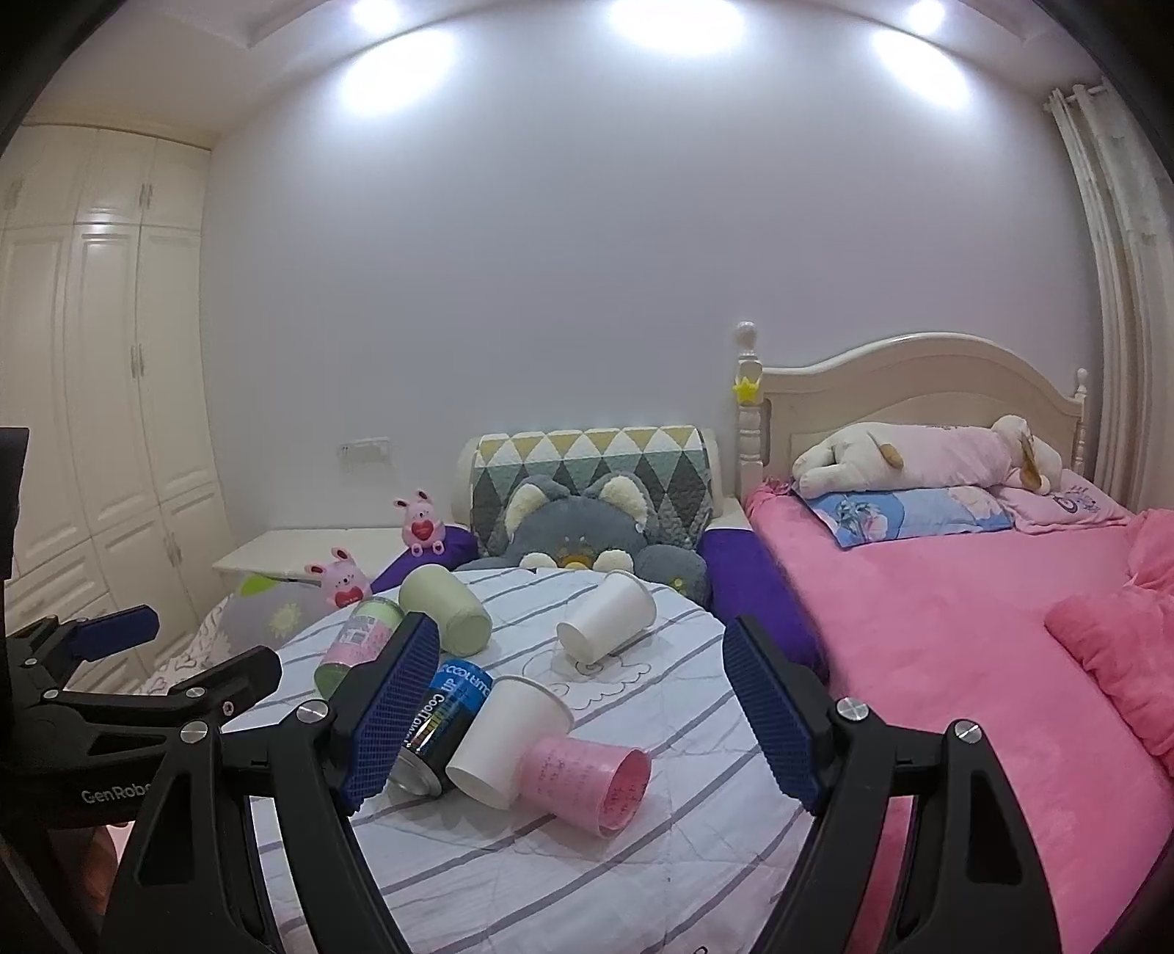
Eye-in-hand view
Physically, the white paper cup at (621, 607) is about 10 cm in length.
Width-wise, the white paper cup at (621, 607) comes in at 6 cm.
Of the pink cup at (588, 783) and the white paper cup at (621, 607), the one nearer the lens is the pink cup.
